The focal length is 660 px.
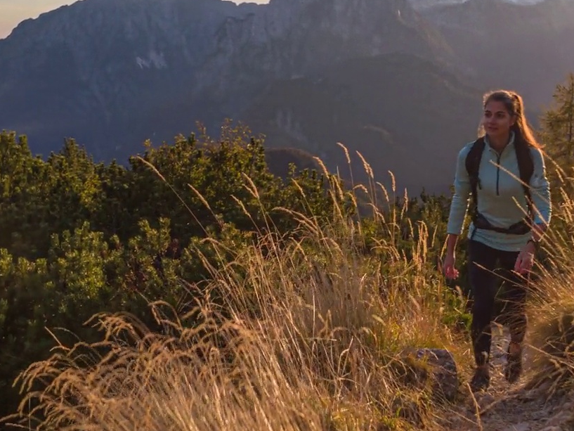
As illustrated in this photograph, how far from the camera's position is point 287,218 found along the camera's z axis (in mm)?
9073

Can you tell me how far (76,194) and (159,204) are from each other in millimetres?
1320

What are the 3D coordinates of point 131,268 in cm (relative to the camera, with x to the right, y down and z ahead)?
(-162, 55, 692)

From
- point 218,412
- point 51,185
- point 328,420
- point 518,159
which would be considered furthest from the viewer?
point 51,185

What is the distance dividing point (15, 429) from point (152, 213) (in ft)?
16.2

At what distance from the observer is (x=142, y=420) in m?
2.82

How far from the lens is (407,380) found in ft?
13.8

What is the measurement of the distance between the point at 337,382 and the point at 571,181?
215 cm

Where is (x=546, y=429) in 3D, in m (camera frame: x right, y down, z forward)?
(1.30, 1.07, 3.30)

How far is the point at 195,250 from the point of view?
6369mm

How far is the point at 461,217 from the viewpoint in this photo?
180 inches

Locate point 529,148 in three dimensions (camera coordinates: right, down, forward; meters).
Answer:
(1.57, -0.43, 4.25)

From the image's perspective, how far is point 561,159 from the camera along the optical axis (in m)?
24.1

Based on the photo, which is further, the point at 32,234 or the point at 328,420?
the point at 32,234

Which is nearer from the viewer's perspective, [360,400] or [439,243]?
[360,400]

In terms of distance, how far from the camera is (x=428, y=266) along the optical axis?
6.66 metres

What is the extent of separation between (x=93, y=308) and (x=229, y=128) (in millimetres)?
6956

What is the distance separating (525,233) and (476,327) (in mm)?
723

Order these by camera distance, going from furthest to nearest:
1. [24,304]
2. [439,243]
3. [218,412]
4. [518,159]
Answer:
[439,243]
[24,304]
[518,159]
[218,412]

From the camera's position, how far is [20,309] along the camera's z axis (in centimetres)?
623

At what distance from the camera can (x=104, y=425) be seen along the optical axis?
9.61 feet

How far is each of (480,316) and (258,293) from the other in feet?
5.24

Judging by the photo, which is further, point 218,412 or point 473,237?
point 473,237
